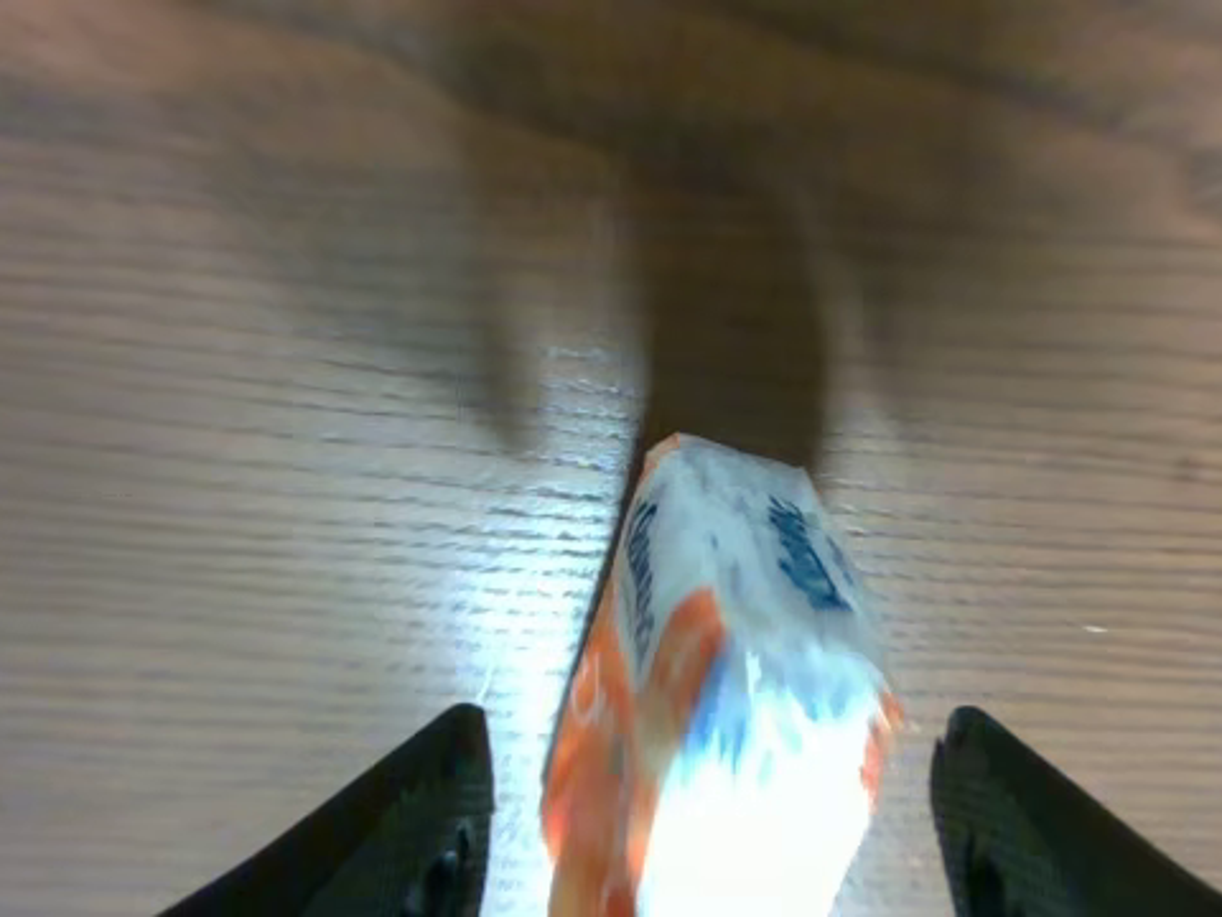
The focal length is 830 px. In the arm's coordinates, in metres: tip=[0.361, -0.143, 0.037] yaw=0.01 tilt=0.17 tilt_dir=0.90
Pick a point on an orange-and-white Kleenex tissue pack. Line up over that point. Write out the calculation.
Orange-and-white Kleenex tissue pack: pixel (731, 711)
Spot straight below the gripper: (698, 751)
Offset right in the image ≈ 0.001 m
Offset up in the image ≈ 0.015 m
Image right, in the arm's axes = (cos(yaw), sin(yaw)) = (cos(0.01), sin(0.01)) = (1.000, 0.010)
Image up, in the arm's axes = (-sin(yaw), cos(yaw)) = (-0.010, 1.000)
Move = offset right * image right + offset up * image up = 0.001 * (1.000, 0.010) + 0.015 * (-0.010, 1.000) = (0.001, 0.015) m
Goal = tip + move = (0.361, -0.143) + (0.001, 0.015) = (0.362, -0.128) m
Distance to move = sqrt(0.001^2 + 0.015^2) = 0.015 m
Lined up before moving (within 0.02 m)? 0.015 < 0.02, so yes
